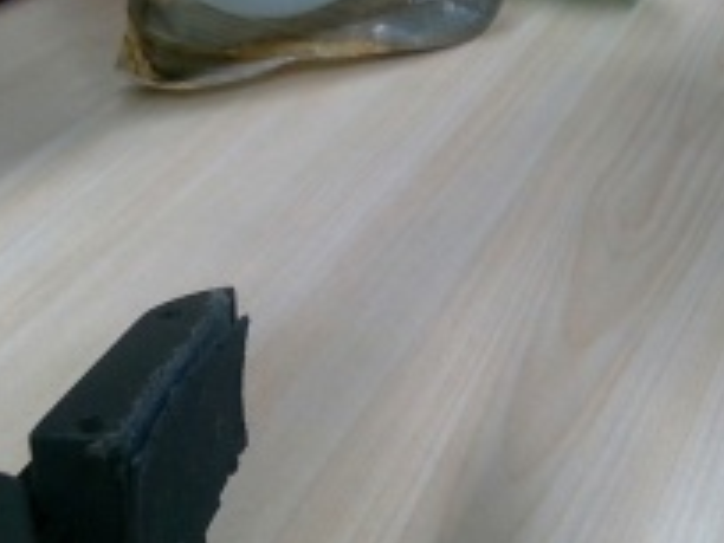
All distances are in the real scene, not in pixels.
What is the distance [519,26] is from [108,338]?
0.633ft

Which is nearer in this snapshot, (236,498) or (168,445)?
(168,445)

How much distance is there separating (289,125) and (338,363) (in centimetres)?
9.0

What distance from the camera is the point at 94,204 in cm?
22.1

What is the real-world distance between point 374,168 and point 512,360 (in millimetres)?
77

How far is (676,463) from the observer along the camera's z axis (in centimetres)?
18.0

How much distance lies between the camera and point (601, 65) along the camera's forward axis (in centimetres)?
28.1

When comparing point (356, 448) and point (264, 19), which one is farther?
point (264, 19)

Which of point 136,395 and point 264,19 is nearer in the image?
point 136,395

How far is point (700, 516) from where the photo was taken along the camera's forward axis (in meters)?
0.172

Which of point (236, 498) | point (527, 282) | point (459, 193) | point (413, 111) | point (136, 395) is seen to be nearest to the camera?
point (136, 395)

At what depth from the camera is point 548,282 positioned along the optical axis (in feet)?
0.702

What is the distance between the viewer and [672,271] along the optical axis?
0.720 feet

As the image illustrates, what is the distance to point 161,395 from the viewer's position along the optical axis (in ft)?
0.247

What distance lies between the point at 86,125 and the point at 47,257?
0.052 metres

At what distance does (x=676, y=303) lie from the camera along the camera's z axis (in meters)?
0.212

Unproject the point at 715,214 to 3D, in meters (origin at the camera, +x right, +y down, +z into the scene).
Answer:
(0.112, -0.018, 0.236)

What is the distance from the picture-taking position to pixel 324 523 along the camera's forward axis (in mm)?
167

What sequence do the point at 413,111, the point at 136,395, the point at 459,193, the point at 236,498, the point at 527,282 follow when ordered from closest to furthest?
the point at 136,395 < the point at 236,498 < the point at 527,282 < the point at 459,193 < the point at 413,111

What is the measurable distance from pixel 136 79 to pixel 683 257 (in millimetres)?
180

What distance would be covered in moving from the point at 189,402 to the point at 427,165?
0.562 ft

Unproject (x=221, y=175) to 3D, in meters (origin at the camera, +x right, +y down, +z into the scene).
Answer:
(-0.041, -0.028, 0.232)

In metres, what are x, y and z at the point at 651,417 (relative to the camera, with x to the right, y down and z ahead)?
(0.073, 0.037, 0.188)
